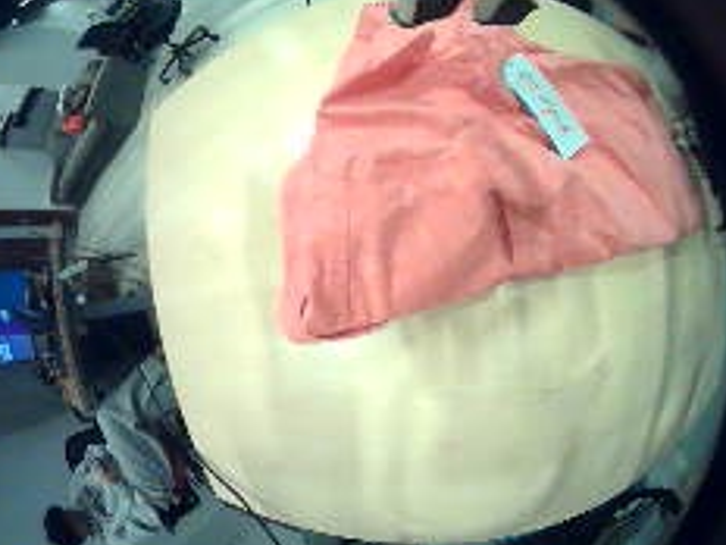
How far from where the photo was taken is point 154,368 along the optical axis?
0.716 metres

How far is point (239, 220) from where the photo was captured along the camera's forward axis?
236 millimetres

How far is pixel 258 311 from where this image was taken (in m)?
0.230

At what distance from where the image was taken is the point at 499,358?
18.0 centimetres

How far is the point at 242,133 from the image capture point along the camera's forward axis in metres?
0.238

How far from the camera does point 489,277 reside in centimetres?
16.9

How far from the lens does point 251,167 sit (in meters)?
0.233

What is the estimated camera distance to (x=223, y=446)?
0.815 feet

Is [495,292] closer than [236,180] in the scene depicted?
Yes

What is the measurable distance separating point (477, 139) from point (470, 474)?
0.300m

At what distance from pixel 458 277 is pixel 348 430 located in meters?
0.182

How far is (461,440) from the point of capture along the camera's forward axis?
0.184m

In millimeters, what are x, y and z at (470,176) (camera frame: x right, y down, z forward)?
(74, -65, 150)

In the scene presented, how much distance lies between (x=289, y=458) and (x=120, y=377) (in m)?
2.041

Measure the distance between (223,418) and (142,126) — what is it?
2.849 m

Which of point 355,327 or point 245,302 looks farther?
point 245,302

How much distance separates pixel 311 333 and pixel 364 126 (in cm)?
15.3

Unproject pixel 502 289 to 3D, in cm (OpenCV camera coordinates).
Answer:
(11.5, 1.2, 18.1)

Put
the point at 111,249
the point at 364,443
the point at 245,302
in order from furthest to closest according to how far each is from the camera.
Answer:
the point at 111,249 → the point at 245,302 → the point at 364,443

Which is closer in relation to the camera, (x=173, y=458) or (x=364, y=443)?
(x=364, y=443)

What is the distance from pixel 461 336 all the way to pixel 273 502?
35.9 centimetres

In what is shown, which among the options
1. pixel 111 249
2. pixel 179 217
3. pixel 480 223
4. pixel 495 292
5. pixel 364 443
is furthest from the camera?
pixel 111 249

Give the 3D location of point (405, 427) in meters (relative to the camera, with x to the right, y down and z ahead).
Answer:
(0.045, 0.146, 0.195)
